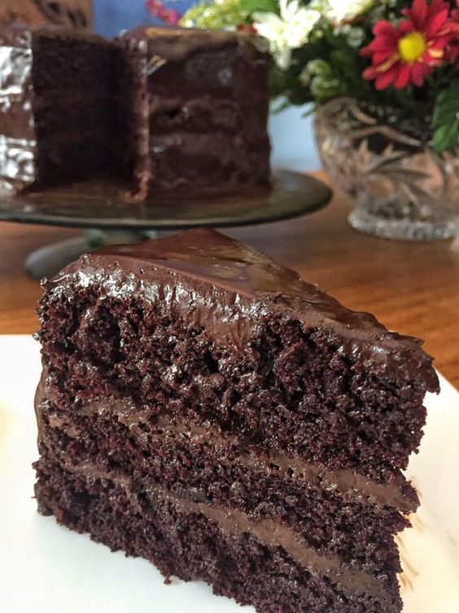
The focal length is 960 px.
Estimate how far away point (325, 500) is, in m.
0.261
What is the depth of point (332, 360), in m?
0.245
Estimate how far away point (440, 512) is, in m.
0.276
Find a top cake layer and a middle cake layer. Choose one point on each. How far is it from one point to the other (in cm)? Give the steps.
Top cake layer: at (238, 350), depth ≈ 25.3 cm
Middle cake layer: at (231, 474), depth ≈ 27.2 cm
Offset in the image plane ≈ 3.6 cm
Depth offset = 27.2 - 25.3 = 1.9 cm
Total distance = √(offset in the image plane² + depth offset²) = √(3.6² + 1.9²) = 4.1 cm
